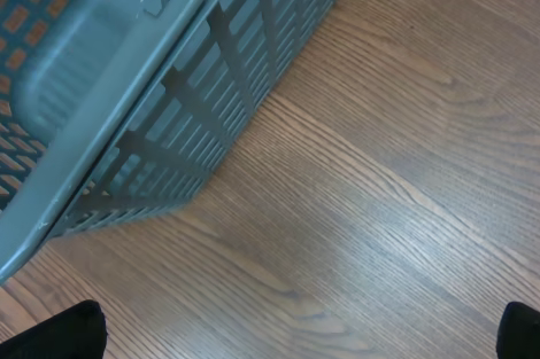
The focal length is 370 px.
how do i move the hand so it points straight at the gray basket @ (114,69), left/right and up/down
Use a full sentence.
The lateral and vertical move bringing the gripper in line with the gray basket is 7 centimetres left and 5 centimetres up.
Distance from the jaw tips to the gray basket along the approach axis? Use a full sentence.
In the pointing direction, the distance still to close between the jaws and the gray basket is 8 centimetres.
